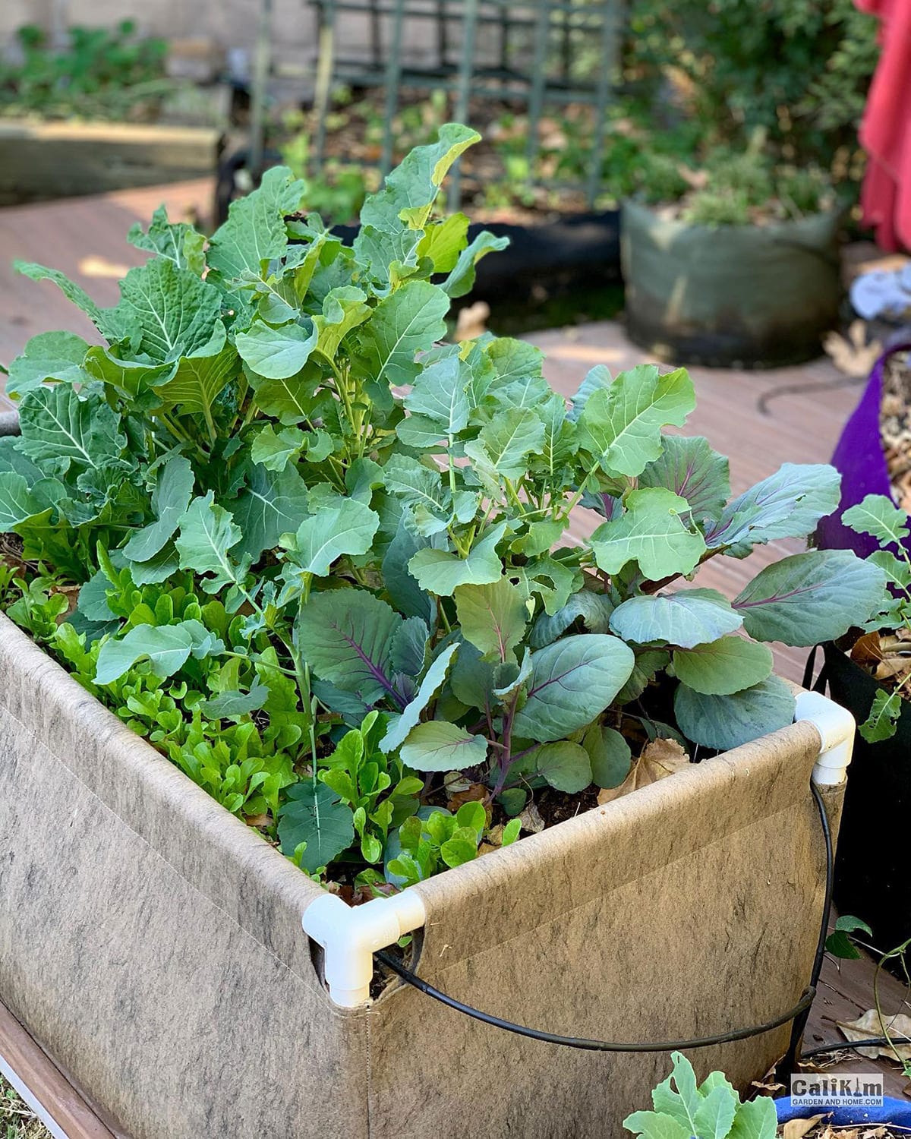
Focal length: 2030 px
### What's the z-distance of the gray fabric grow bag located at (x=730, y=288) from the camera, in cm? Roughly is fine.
378 cm.

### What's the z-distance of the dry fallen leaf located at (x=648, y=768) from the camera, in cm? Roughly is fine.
176 cm.

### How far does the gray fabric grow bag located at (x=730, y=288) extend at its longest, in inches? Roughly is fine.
16 in.

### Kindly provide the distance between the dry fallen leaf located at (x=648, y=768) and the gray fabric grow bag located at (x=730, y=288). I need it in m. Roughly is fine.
2.16 m.

